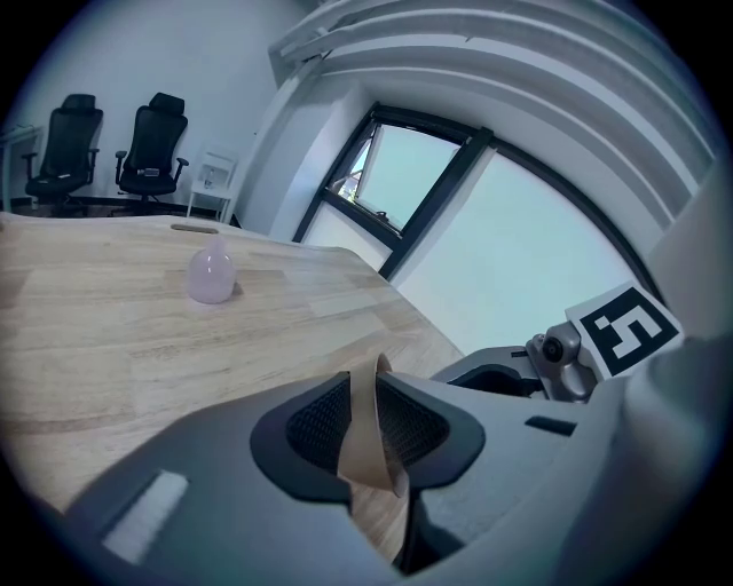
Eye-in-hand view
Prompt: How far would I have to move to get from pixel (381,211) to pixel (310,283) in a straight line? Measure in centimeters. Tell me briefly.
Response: Somewhere around 124.6 centimeters.

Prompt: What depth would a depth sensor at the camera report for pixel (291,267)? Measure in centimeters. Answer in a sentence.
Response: It's roughly 42.8 centimeters from the lens.

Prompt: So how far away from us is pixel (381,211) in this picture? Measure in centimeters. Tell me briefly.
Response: 143.4 centimeters from the camera.

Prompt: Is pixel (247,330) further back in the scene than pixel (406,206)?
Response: No

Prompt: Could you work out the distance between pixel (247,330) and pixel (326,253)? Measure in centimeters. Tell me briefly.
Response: About 48.0 centimeters apart.

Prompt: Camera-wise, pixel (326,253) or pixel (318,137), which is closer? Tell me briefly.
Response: Going with pixel (326,253).

